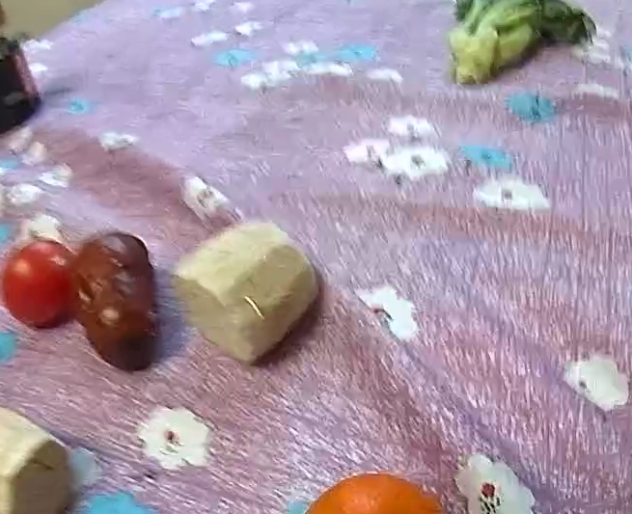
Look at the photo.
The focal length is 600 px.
Camera distance of the spot at x=598, y=238?
191 mm.
What's the distance between the spot at x=536, y=259 and the spot at x=598, y=238?
27 mm.
how far past the spot at x=536, y=259 is the spot at x=180, y=51, depth-wise
220 mm.
Could you estimate how far the spot at x=123, y=293 is from the camera?
172 mm.
distance from camera to the spot at x=350, y=381?
159 mm.
If I'm looking through this camera, how far away is the spot at x=479, y=277?
184 mm.
How far is the spot at x=480, y=120 from me, looking through this camera?
270 mm.
In the actual world, the spot at x=479, y=277 is how far from the spot at x=123, y=293?
109 mm.
